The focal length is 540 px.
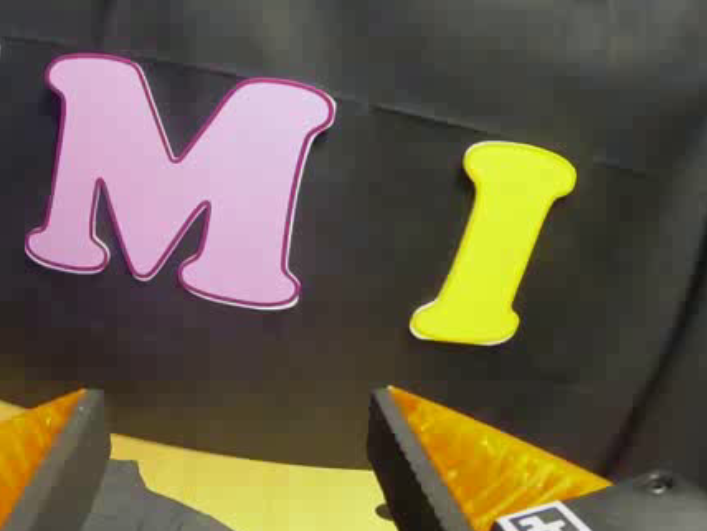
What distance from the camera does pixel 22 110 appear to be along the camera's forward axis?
0.522 metres

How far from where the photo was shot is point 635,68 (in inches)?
25.17

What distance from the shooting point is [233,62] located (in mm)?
552

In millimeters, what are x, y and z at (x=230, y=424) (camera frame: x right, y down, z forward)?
(-164, 265, 723)

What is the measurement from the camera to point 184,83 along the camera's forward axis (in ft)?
1.799

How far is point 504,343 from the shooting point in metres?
0.722

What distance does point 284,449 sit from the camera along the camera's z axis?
29.60 inches

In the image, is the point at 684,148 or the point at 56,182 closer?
the point at 56,182

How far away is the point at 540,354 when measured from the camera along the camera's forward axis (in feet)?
2.421

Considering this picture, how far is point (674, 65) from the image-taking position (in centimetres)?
65.2

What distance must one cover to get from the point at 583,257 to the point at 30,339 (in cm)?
77.4

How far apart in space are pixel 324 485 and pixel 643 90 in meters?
0.778

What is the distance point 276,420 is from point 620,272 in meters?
0.543

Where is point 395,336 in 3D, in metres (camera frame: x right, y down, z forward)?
(0.057, 0.107, 0.695)

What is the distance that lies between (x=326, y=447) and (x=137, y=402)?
283mm

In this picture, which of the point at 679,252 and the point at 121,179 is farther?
the point at 679,252

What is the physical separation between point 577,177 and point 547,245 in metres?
0.108

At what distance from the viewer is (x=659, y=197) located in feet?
2.284

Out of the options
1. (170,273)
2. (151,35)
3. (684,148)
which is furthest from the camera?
(684,148)

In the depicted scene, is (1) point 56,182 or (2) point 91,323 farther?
(2) point 91,323

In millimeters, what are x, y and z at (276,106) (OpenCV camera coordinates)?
(-84, -202, 569)

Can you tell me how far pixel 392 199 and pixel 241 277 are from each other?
0.682 feet

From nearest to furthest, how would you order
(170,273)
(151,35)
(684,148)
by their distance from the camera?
(151,35)
(170,273)
(684,148)
